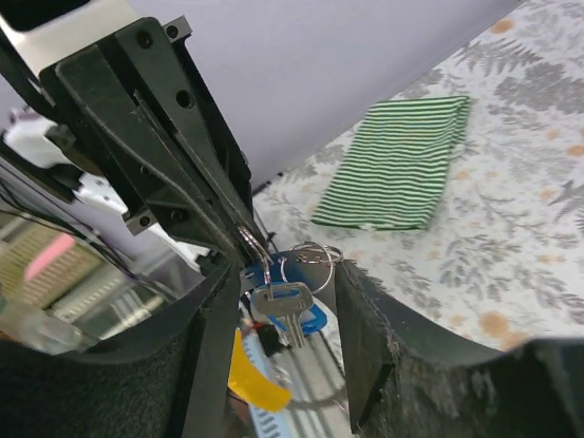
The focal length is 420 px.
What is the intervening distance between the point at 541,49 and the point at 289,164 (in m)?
0.50

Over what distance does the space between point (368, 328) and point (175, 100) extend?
0.15 metres

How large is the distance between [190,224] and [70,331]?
71.6 cm

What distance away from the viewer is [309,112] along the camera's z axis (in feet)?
2.75

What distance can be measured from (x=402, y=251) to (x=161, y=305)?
1.506ft

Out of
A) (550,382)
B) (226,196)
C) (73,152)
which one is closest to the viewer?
(550,382)

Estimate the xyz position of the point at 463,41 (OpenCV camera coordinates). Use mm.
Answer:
(342, -356, 822)

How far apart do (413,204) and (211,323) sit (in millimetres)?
551

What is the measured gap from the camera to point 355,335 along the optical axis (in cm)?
10.3

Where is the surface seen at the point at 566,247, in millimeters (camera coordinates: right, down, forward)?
(321, 33, 481)

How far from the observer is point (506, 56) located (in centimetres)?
71.8

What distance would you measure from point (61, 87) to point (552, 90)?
0.68 metres

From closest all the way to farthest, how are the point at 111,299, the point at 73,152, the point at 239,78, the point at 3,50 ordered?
the point at 3,50 → the point at 73,152 → the point at 239,78 → the point at 111,299

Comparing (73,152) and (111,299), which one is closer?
(73,152)

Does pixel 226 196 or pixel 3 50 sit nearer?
pixel 226 196

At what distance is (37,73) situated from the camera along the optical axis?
0.638ft

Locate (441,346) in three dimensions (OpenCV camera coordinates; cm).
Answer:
(2.7, 2.3, 7.4)

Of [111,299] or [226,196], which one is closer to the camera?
[226,196]

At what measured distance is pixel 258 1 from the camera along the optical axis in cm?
68.0

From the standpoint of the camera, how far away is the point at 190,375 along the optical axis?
7.7 centimetres

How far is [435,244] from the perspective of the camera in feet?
1.85

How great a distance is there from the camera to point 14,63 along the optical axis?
0.22 meters

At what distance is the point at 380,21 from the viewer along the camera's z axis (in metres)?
0.78
